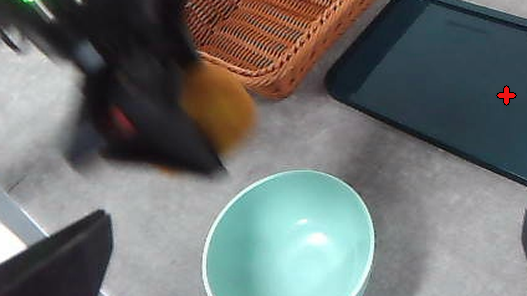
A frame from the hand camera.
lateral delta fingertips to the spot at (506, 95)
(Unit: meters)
0.163 m to the right.
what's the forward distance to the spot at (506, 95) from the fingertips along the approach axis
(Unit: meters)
0.344 m.
